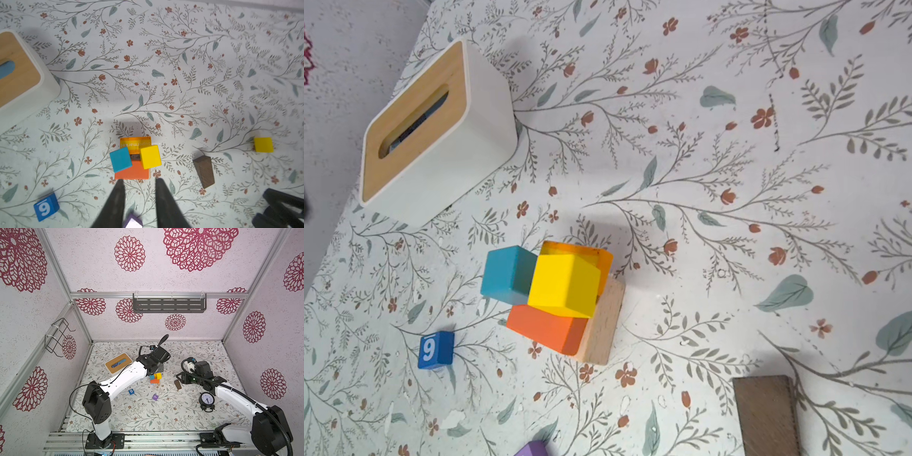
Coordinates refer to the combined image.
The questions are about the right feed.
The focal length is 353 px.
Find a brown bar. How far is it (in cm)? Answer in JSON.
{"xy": [770, 439], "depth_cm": 19.1}
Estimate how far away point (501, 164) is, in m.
0.382
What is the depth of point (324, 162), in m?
0.569
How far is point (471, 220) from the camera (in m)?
0.386
